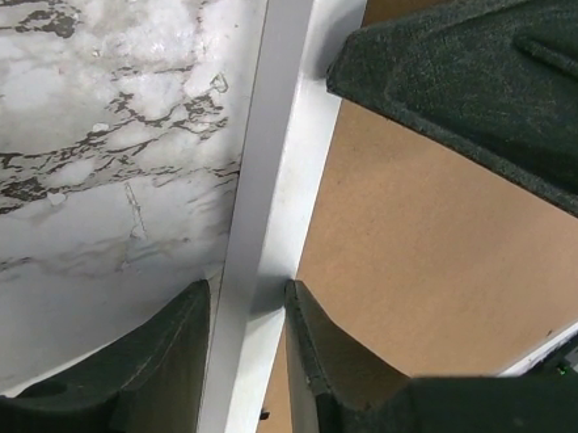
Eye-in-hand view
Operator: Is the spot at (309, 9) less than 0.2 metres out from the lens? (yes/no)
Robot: Yes.
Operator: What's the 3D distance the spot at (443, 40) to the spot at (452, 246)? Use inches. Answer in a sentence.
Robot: As the crow flies, the spot at (443, 40) to the spot at (452, 246) is 5.6 inches.
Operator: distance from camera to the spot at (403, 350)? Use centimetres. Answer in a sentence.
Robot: The z-distance from the camera to the spot at (403, 350) is 25.8 centimetres.
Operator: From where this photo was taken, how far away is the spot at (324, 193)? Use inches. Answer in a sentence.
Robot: The camera is separated from the spot at (324, 193) by 6.1 inches.
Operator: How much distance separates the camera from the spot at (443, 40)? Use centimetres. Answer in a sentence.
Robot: The camera sees the spot at (443, 40) at a depth of 10.0 centimetres.
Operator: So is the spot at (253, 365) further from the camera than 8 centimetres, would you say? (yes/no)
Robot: Yes.
